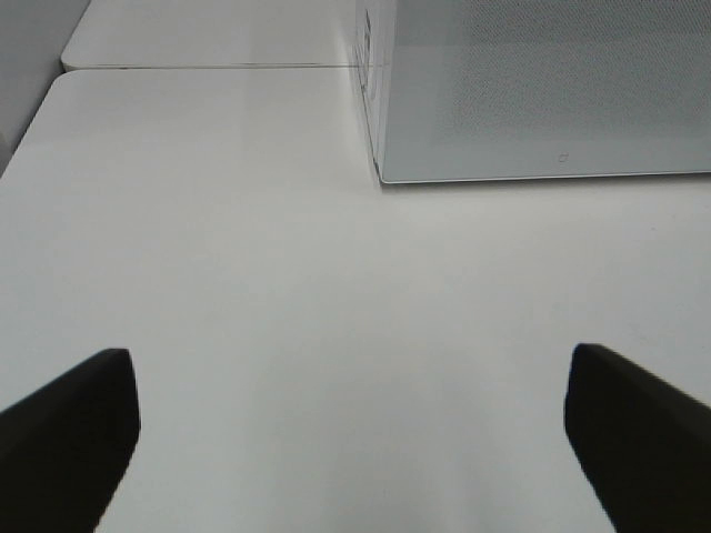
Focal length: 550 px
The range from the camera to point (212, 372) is 0.35 m.
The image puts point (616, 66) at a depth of 0.39 m.
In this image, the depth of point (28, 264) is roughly 0.41 m.
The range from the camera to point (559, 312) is 0.38 m.
